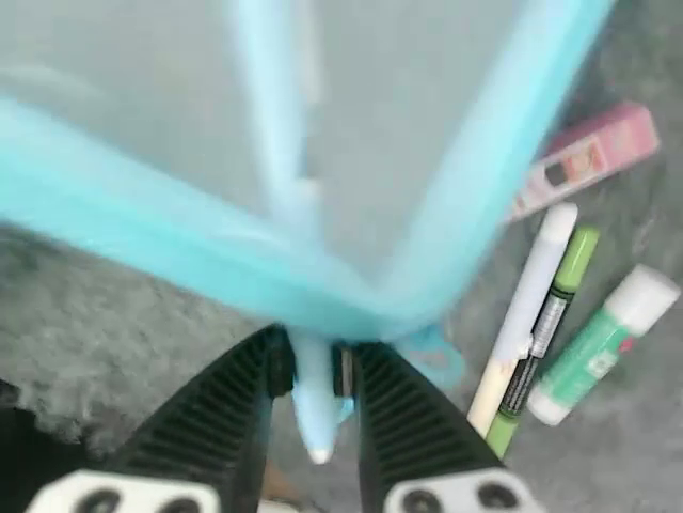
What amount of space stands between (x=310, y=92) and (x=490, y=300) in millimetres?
120

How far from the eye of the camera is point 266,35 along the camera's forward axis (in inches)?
6.18

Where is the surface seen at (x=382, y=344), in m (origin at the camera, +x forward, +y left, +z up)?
(0.122, -0.008, -0.022)

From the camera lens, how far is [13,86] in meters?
0.166

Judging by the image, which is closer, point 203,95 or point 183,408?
point 183,408

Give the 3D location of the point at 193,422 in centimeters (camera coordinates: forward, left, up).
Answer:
(9.1, 3.0, -3.1)

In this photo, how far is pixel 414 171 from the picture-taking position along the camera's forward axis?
0.177 meters

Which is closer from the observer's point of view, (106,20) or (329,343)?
(329,343)

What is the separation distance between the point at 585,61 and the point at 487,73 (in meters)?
0.039

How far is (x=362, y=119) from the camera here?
0.557ft

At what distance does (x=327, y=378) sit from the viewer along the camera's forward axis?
0.421 ft

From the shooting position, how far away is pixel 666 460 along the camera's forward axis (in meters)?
0.265

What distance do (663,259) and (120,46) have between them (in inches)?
8.96

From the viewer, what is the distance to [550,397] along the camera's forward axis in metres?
0.228

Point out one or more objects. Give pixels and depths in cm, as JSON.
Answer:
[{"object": "pink eraser", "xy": [592, 155], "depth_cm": 17.3}, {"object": "green marker", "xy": [550, 332], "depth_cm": 22.0}, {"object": "light blue pen", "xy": [315, 412], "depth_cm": 13.4}, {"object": "green glue stick", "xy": [598, 348], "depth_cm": 21.4}, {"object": "white pen", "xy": [527, 321], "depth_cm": 21.4}]

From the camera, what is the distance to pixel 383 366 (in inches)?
4.47

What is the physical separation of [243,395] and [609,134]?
0.492 ft

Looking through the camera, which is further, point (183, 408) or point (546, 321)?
point (546, 321)
